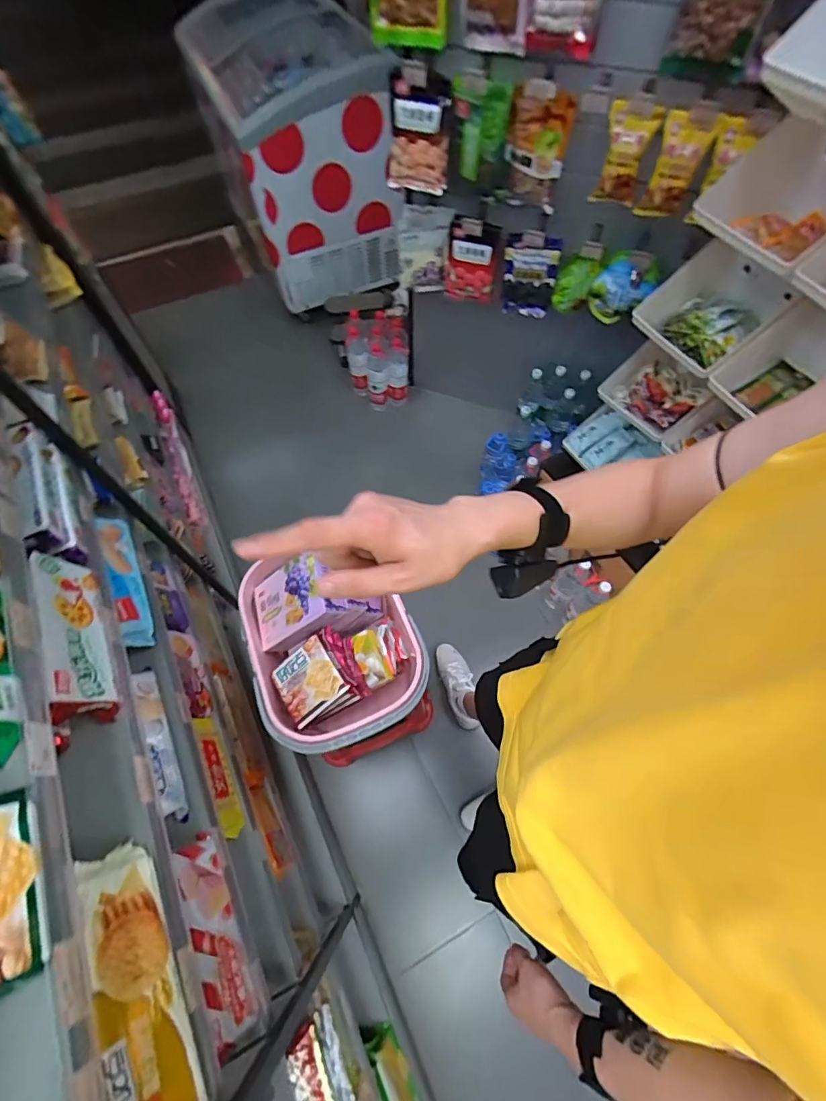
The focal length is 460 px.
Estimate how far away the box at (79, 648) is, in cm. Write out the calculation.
Opposite edges: (37, 551), (61, 722)
Actual size: about 22.7 cm
Apparent size = sqrt((61 - 37)^2 + (722 - 551)^2) = 173 px
Distance = focal length * actual size / apparent size = 460 * 22.7 / 173 = 60.4 cm
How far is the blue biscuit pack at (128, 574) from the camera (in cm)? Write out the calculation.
Opposite edges: (109, 517), (143, 649)
Actual size: about 24.7 cm
Apparent size = sqrt((143 - 109)^2 + (649 - 517)^2) = 136 px
Distance = focal length * actual size / apparent size = 460 * 24.7 / 136 = 83.5 cm
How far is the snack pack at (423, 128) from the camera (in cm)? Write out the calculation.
Opposite edges: (420, 61), (416, 193)
Actual size: about 33.0 cm
Apparent size = sqrt((420 - 416)^2 + (193 - 61)^2) = 132 px
Distance = focal length * actual size / apparent size = 460 * 33.0 / 132 = 115.0 cm
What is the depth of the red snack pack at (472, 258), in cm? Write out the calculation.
Opposite edges: (477, 218), (466, 300)
Actual size: about 26.3 cm
Apparent size = sqrt((477 - 466)^2 + (300 - 218)^2) = 83 px
Distance = focal length * actual size / apparent size = 460 * 26.3 / 83 = 145.8 cm
